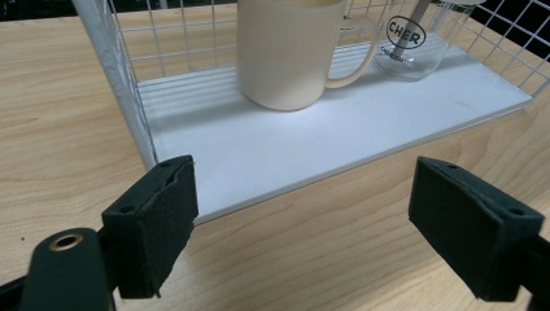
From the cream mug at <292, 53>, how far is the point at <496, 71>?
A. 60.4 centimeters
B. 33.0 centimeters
B
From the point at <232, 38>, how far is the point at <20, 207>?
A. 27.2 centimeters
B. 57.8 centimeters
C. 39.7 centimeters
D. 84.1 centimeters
A
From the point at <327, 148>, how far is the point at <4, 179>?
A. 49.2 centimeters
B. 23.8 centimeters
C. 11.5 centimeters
B
